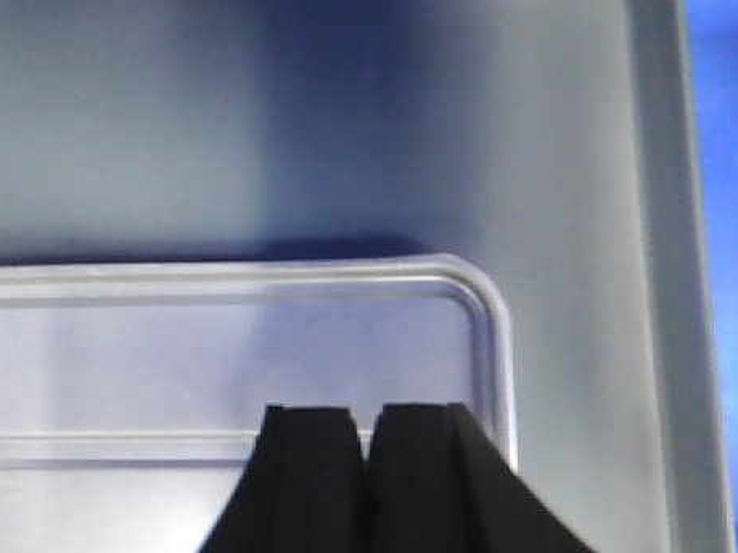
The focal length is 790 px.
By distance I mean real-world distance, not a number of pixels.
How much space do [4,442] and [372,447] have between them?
138mm

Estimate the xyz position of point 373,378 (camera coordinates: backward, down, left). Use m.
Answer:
(-0.190, 0.024, -0.001)

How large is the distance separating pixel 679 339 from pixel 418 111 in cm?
8.6

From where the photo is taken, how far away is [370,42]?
210 millimetres

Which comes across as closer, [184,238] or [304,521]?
[304,521]

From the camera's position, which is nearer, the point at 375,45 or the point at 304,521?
the point at 304,521

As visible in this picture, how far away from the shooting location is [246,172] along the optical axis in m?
0.21

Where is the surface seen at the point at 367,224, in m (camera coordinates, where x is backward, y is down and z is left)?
(-0.205, -0.014, 0.000)

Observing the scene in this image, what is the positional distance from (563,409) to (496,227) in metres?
0.05

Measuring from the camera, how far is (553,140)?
0.670 feet

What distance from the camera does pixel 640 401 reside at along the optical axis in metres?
0.20

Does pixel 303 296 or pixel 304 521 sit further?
pixel 303 296

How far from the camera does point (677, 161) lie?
19.4 cm

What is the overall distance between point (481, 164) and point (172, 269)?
0.272 ft

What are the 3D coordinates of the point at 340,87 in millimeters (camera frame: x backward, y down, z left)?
(-210, -51, 8)

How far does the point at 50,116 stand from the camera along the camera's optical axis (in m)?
0.22

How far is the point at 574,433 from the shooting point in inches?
7.71

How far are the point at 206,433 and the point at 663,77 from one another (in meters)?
0.14

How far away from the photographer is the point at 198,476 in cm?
19.4

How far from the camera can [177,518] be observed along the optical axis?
193 millimetres

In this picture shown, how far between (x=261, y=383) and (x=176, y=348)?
23mm
